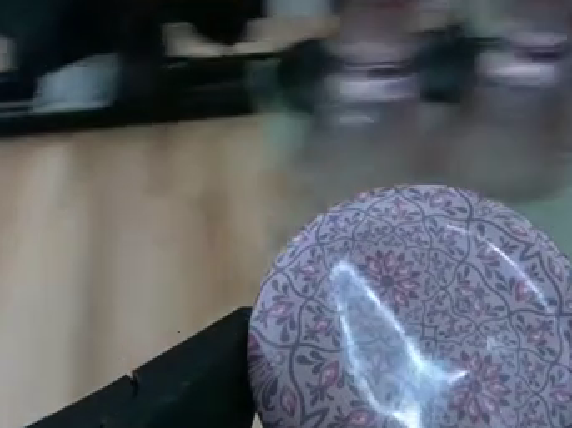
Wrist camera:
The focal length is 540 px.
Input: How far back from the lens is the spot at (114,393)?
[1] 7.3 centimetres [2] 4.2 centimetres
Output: [1] 7.3 centimetres
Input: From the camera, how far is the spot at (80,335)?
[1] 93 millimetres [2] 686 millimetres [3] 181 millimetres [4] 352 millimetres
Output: [4] 352 millimetres
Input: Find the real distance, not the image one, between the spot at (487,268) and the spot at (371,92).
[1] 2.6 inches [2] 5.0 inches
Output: [2] 5.0 inches
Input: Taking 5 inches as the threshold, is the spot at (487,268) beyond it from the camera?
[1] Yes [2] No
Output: [2] No
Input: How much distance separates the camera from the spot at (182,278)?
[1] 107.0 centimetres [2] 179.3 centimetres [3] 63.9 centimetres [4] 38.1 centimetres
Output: [4] 38.1 centimetres
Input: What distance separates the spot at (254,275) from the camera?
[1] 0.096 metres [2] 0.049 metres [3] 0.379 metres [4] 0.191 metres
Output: [3] 0.379 metres
